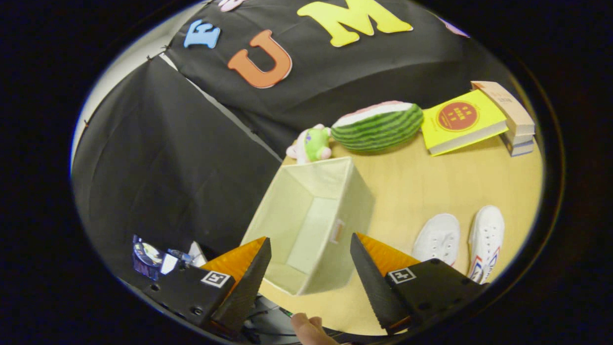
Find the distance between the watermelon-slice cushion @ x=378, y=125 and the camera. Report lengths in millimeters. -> 361 millimetres
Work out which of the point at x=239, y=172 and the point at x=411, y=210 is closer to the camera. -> the point at x=411, y=210
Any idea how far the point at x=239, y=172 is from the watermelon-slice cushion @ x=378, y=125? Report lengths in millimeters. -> 820 millimetres
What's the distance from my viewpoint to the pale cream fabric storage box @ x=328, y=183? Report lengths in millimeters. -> 359 millimetres
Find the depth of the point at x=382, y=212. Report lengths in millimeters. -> 324 millimetres
